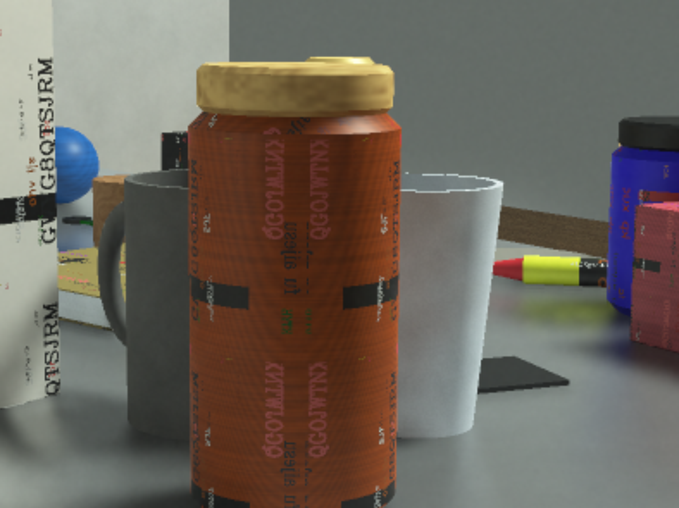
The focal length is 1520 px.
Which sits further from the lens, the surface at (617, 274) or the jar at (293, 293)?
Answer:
The surface at (617, 274).
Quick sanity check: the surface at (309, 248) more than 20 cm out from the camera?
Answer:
Yes.
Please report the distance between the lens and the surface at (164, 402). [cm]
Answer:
59.8 cm.
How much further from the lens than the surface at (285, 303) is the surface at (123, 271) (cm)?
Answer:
41.0 cm.
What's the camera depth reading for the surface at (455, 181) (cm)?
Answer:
63.4 cm.
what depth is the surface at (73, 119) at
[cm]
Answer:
258.6 cm.
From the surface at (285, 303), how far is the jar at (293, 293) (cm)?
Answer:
0.4 cm.
